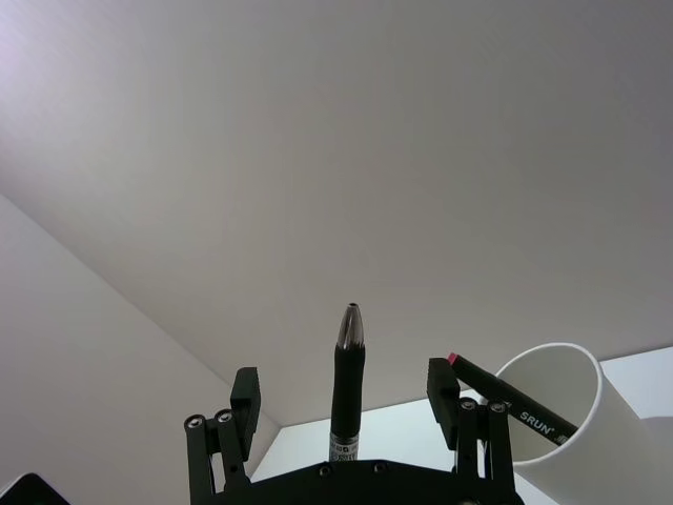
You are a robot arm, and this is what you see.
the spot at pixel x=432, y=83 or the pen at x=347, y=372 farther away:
the spot at pixel x=432, y=83
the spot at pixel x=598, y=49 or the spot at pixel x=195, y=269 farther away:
the spot at pixel x=195, y=269
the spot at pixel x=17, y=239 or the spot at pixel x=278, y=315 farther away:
the spot at pixel x=17, y=239
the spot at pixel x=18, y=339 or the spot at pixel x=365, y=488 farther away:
the spot at pixel x=18, y=339
